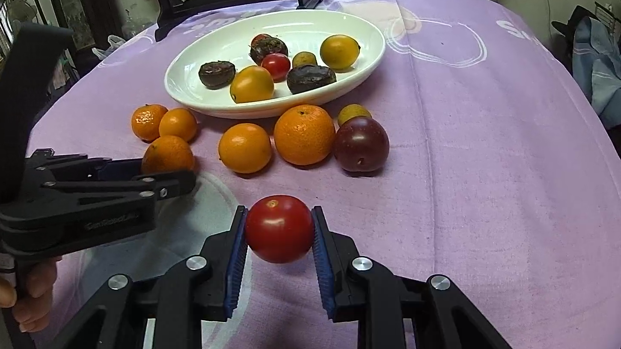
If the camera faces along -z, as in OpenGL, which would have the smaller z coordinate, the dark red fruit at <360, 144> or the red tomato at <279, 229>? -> the dark red fruit
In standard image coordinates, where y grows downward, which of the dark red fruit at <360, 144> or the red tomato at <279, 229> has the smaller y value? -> the dark red fruit
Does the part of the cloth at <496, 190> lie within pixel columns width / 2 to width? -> yes
